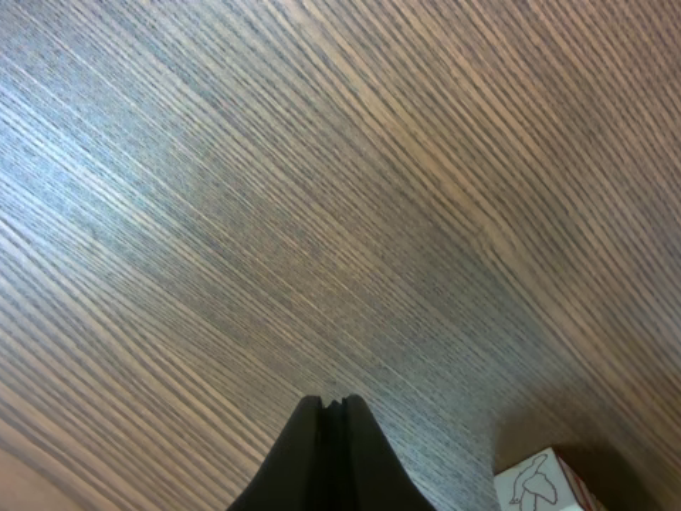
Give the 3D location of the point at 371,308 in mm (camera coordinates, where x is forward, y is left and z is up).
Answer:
(180, -12, -21)

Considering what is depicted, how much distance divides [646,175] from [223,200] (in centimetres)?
14.6

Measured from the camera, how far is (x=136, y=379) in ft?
0.660

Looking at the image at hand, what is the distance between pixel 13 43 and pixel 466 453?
0.772ft

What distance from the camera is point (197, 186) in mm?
166

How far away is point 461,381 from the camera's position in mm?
190

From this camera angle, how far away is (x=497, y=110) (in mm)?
150

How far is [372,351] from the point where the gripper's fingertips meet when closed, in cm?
9.3

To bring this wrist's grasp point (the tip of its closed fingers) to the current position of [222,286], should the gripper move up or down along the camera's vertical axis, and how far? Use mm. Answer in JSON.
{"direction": "up", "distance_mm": 22}

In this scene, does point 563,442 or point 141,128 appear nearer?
point 141,128

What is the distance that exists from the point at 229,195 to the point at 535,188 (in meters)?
0.108

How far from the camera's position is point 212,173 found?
164 millimetres

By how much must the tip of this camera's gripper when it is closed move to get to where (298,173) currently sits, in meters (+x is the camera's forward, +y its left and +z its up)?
(0.066, 0.013, 0.063)

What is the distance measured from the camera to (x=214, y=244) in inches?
6.84

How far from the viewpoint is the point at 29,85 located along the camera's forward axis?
0.513 ft

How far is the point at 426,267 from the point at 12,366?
18.7 cm

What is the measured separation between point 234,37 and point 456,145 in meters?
0.080

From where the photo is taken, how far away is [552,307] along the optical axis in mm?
175

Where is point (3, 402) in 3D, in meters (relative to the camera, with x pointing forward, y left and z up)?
(0.212, 0.157, -0.069)

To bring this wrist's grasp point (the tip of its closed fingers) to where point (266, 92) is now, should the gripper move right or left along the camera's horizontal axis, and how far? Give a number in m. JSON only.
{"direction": "left", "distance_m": 0.023}

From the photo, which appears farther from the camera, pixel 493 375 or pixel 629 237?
pixel 493 375

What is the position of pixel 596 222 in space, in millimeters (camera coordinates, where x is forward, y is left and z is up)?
(162, -90, 12)

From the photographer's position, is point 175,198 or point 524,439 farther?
point 524,439

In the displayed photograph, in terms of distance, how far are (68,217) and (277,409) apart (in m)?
0.115

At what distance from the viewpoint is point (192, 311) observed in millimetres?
186
